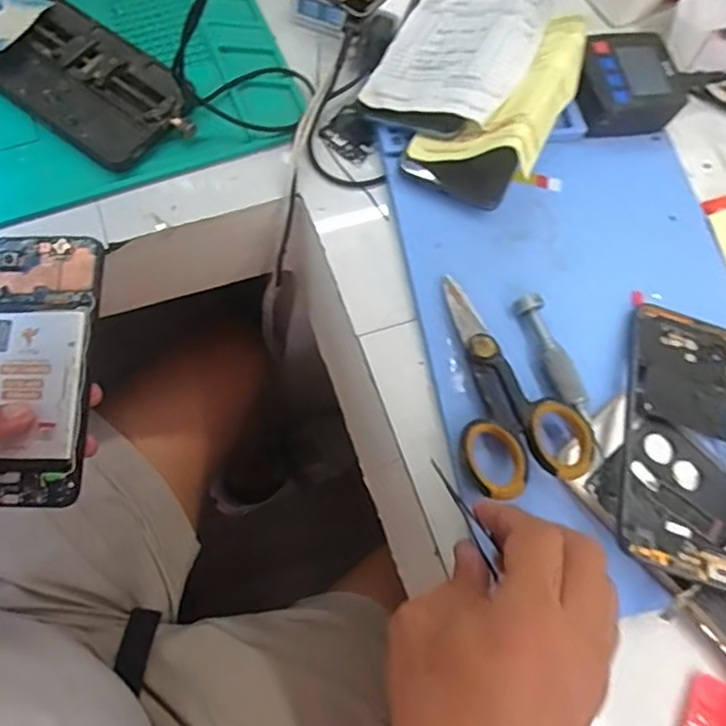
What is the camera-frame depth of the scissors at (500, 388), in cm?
37.8
